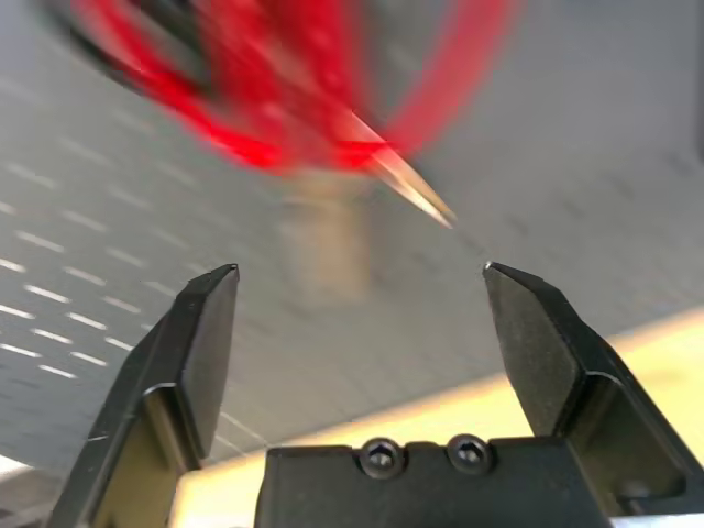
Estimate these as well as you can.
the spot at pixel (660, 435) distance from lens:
7.0 cm
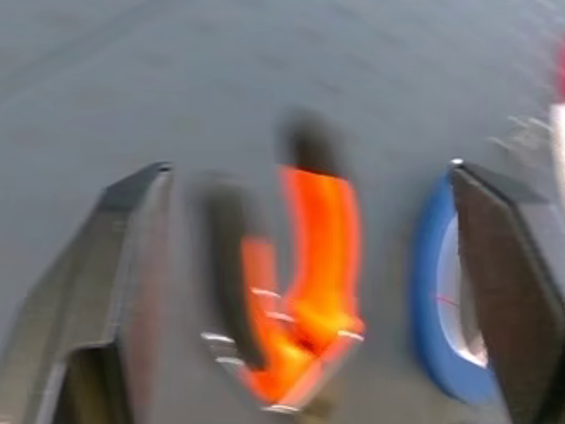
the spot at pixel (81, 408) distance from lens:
9.0 cm
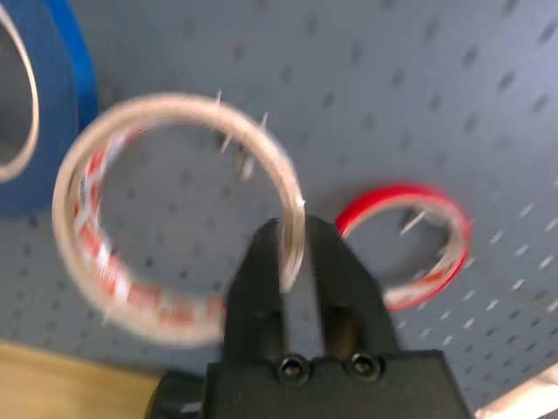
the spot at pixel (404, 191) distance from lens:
27.4 cm
